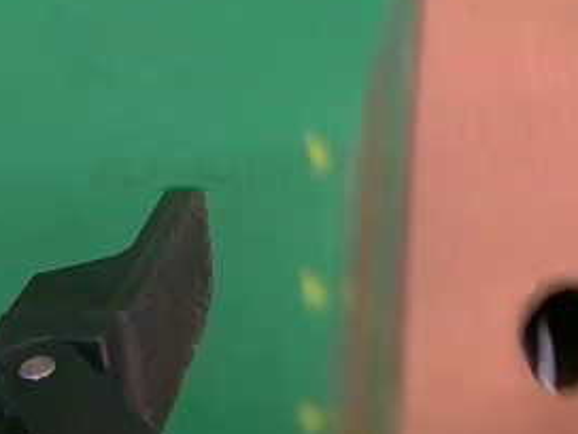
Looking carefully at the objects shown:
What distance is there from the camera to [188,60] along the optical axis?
41.1 centimetres

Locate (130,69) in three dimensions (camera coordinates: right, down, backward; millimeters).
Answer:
(-66, -64, -413)

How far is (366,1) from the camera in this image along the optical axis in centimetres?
40.9

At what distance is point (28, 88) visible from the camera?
0.415 m

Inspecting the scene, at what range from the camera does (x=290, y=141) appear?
0.401 meters

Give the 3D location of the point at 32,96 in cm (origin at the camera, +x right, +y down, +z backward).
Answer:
(-10.6, -5.1, -41.4)

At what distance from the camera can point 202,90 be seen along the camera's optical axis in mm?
408

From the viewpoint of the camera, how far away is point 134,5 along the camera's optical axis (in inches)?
16.46

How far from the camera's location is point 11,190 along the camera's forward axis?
408mm

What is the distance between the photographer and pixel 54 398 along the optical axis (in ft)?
0.333

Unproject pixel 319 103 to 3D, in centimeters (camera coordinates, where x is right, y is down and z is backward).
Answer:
(1.4, -4.9, -40.2)

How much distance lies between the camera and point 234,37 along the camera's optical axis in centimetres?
41.2
